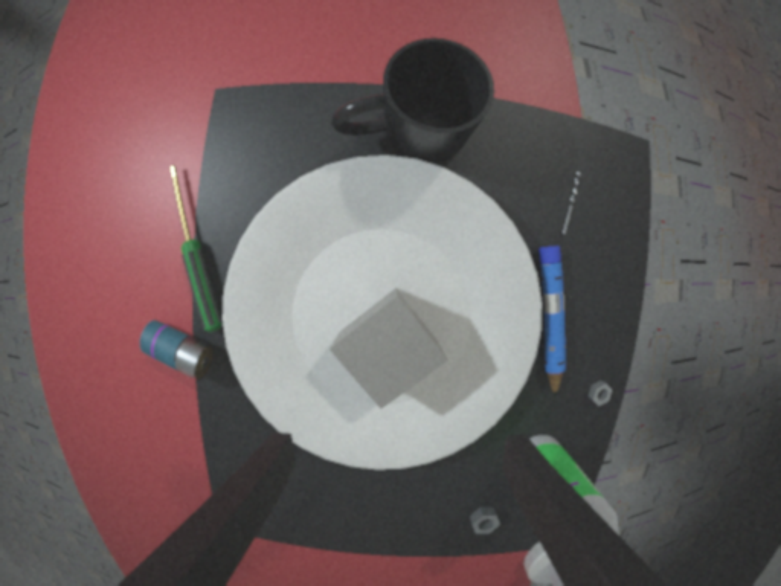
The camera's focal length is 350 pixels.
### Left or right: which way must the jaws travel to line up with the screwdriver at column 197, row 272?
Left.

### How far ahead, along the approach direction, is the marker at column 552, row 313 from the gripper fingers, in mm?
157 mm.

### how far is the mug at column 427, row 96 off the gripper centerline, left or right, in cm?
Right: 2.2 cm.

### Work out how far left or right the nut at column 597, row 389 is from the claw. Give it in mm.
Right: 181 mm.

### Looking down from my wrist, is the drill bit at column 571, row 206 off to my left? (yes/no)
No.

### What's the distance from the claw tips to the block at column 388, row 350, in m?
0.115 m.

